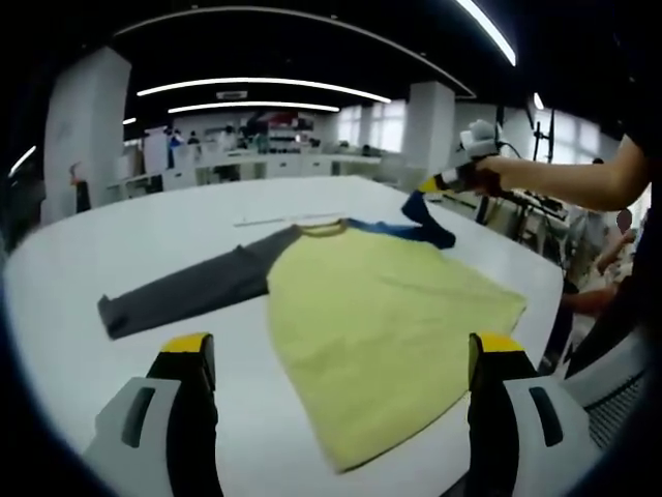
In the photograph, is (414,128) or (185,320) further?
(414,128)

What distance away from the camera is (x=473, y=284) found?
320 mm

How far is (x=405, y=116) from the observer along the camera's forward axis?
13.743ft

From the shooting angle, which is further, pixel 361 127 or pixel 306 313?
pixel 361 127

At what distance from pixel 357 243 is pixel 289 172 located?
7.037ft

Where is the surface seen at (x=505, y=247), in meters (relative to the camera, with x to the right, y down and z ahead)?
(0.458, 0.012, 0.485)

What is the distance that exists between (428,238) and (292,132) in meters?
5.747

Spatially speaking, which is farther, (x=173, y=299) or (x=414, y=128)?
(x=414, y=128)

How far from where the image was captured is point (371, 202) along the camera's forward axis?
0.735 m

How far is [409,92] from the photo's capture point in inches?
160.85

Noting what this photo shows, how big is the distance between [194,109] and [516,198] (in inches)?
270.64

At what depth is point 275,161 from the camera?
2212 mm

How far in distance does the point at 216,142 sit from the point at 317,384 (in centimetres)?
245.2

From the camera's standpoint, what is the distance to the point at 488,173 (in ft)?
1.012

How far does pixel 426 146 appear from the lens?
3841 millimetres

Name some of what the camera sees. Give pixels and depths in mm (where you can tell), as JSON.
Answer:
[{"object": "yellow shirt", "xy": [383, 311], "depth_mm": 261}, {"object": "grey sleeve", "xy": [191, 290], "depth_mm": 249}, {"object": "white table", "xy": [124, 228]}, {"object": "blue sleeve", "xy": [419, 220]}]

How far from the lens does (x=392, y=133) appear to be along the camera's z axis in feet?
15.607

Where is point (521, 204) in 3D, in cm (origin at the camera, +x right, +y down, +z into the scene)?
(67.5, -14.6, 60.1)
